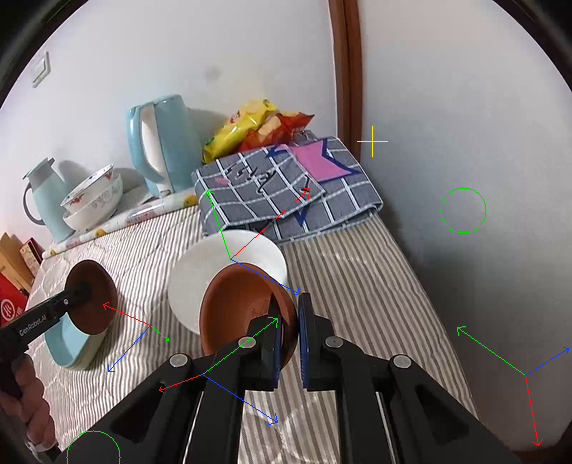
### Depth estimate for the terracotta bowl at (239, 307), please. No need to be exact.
0.14 m

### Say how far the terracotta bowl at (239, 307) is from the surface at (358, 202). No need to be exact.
0.22 m

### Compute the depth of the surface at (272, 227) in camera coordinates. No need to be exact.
0.31 m

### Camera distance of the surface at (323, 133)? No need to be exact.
0.55 m

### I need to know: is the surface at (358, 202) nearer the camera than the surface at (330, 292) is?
no

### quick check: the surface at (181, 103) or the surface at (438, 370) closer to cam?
the surface at (438, 370)

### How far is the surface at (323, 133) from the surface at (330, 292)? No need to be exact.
0.47 m

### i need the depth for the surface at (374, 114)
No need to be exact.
0.41 m

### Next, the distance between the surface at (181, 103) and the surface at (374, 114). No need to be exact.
0.41 m

